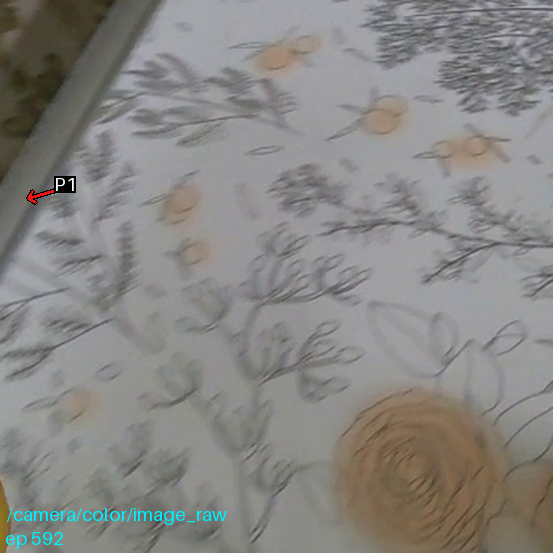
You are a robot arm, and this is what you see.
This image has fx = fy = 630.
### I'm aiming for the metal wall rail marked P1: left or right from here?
left

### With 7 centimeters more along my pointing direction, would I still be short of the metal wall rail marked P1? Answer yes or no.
yes

